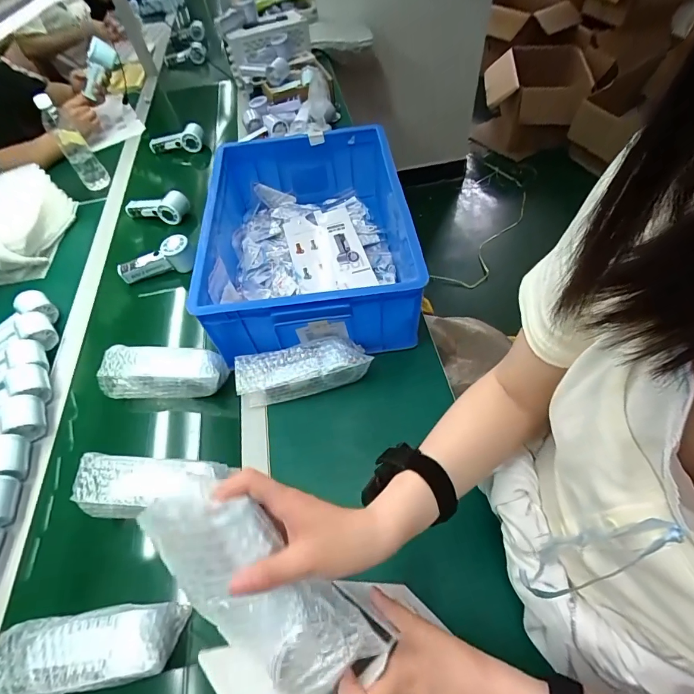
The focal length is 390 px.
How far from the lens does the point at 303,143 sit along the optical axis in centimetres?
79.1

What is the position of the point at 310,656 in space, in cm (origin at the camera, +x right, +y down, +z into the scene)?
(-2.5, 21.6, 27.5)

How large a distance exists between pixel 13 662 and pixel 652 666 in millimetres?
618

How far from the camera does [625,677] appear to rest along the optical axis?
1.013 ft

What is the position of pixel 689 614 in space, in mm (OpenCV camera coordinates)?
(180, 141, 205)

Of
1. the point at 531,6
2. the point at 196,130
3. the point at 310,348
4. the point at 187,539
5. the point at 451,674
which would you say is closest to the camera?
the point at 187,539

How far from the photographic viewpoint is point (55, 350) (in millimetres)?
740

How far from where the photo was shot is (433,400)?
71.7cm

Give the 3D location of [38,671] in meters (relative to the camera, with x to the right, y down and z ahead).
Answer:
(-0.329, 0.347, 0.424)

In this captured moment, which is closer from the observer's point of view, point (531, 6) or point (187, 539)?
point (187, 539)

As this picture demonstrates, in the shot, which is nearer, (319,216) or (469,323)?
(319,216)

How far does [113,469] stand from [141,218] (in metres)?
0.673

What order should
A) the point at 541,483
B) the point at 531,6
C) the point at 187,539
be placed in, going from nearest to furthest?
the point at 187,539 → the point at 541,483 → the point at 531,6

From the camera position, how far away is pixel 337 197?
35.87 inches

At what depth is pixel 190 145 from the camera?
43.32 inches

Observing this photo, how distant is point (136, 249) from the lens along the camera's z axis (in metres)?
1.228

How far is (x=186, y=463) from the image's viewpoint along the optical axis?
21.17 inches

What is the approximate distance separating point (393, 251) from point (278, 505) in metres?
0.609

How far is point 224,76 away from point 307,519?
56.28 inches

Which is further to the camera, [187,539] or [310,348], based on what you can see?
[310,348]

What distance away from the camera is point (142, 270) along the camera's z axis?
0.819m

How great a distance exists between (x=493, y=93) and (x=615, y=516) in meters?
2.420

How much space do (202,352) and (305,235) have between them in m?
0.315
